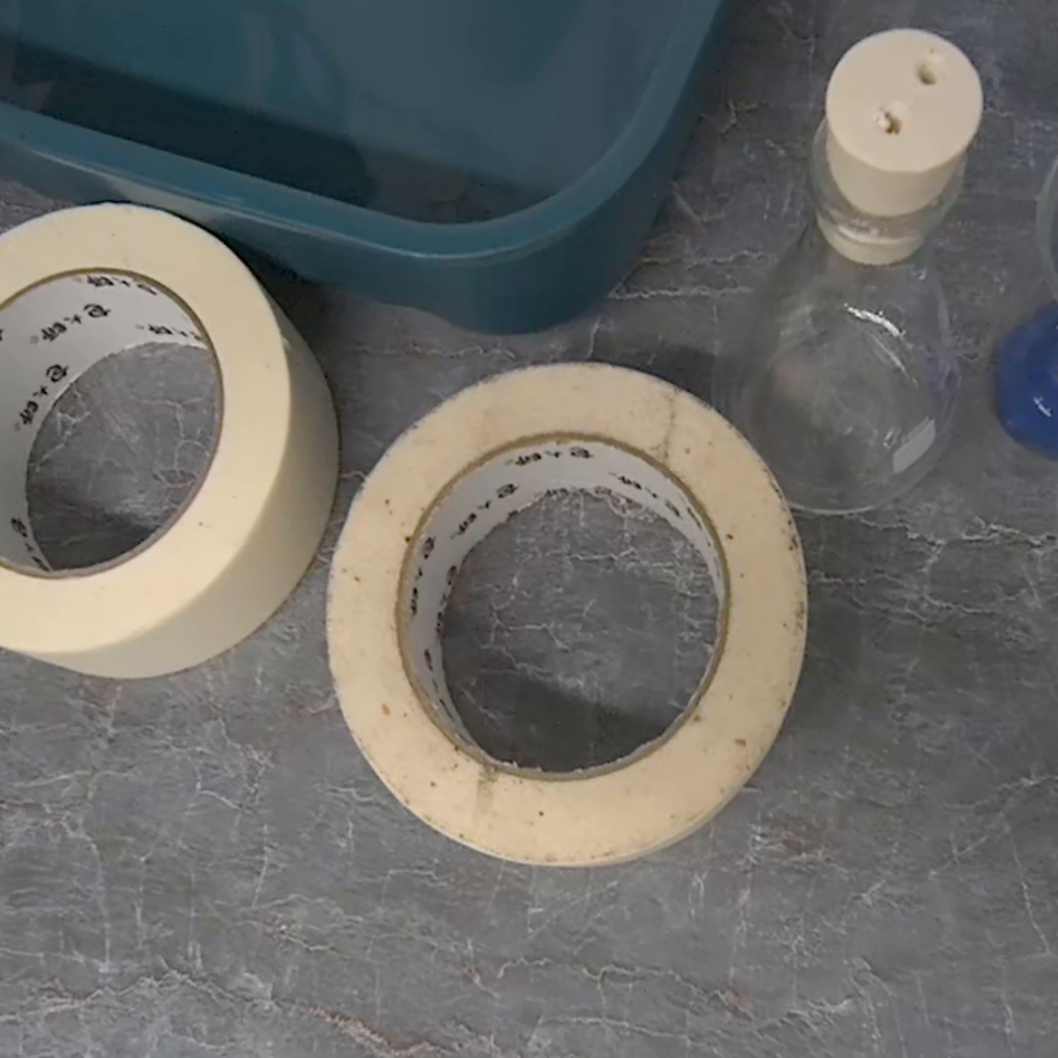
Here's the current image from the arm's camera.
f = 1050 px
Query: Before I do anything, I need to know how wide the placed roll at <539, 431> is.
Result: 0.116m
